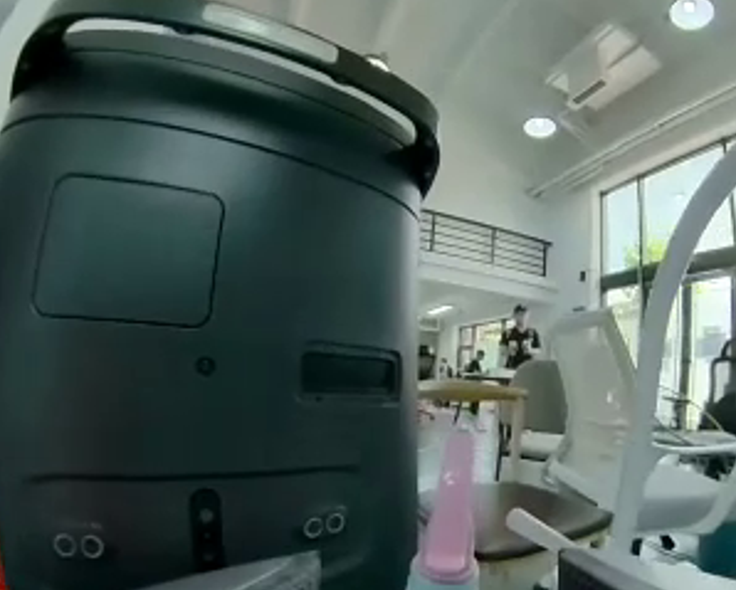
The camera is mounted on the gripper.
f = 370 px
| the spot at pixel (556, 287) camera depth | 6.37 meters. |
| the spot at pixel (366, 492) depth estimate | 0.37 meters. |
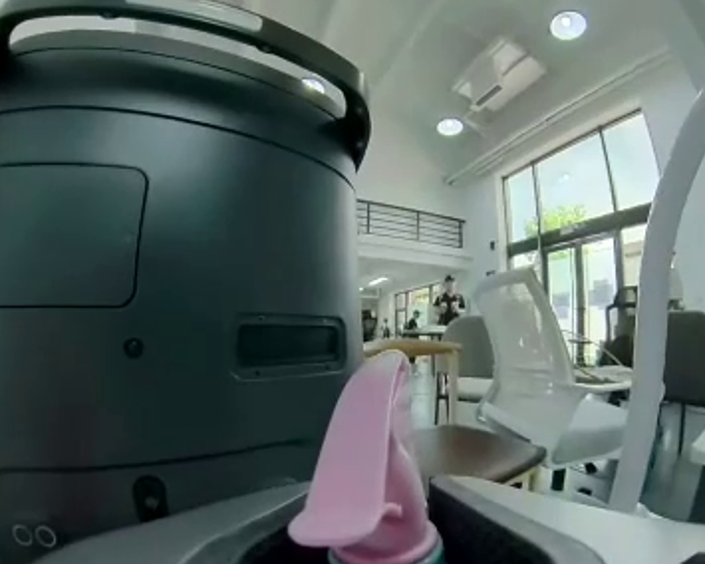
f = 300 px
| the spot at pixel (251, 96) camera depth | 0.31 meters. |
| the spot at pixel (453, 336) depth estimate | 1.26 meters. |
